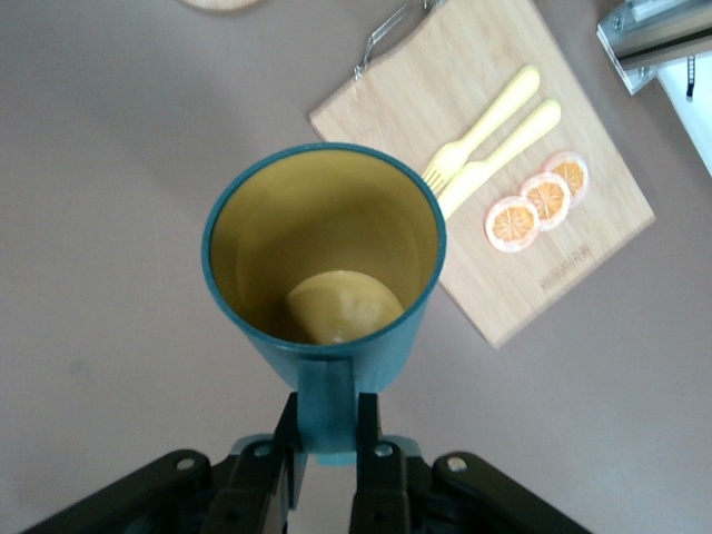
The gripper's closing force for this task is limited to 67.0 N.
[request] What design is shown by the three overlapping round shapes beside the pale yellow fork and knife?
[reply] The three round shapes show segmented orange citrus slices.
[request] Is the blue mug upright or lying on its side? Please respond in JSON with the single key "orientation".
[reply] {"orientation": "upright"}
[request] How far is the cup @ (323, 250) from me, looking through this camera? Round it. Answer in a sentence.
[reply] The image puts the cup @ (323, 250) at a depth of 8 inches.
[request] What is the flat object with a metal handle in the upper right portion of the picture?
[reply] It is a wooden cutting board.
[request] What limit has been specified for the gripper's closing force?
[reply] The gripper's closing force is limited to 67.0 N.
